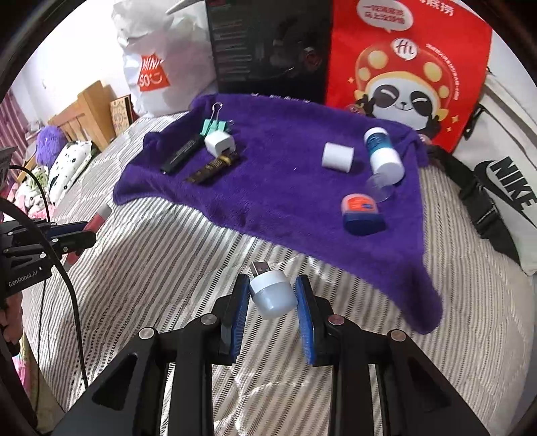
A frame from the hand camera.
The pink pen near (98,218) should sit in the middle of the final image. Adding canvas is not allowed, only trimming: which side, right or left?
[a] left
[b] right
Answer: b
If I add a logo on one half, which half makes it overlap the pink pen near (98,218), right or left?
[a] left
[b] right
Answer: a
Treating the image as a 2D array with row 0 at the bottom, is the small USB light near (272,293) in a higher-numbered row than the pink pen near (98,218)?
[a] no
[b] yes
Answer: a
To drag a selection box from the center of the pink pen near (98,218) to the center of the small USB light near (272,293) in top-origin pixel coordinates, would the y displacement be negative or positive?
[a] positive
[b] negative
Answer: a
